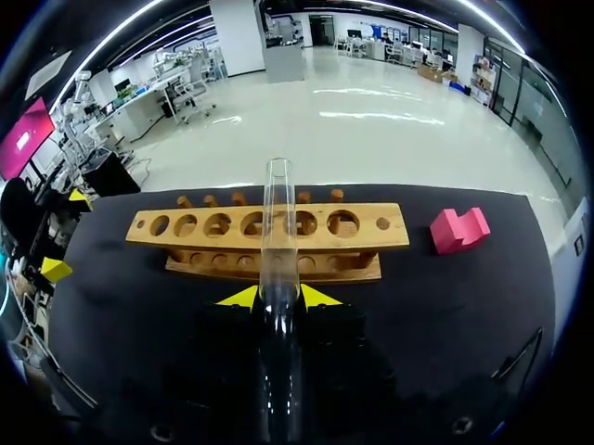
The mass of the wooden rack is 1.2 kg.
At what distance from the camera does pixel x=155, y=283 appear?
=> 198 millimetres
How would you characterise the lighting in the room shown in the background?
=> The room is brightly lit by overhead lights, which produce visible reflections on the glossy floor.
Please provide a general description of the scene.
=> A clear glass tube is held by a gripper with yellow tips in front of a wooden rack with round holes, which rests on a dark tabletop. A pink block with a notch stands on the right side of the table. Behind it is a spacious office or laboratory with desks, chairs and a shiny pale floor.
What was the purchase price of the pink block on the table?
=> This cannot be determined from the photo.
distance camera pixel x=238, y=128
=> 2027 millimetres
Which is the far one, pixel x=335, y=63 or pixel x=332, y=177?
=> pixel x=335, y=63
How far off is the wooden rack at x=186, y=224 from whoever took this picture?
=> 152 millimetres
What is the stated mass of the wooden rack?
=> The stated mass of the wooden rack is 1.2 kg.
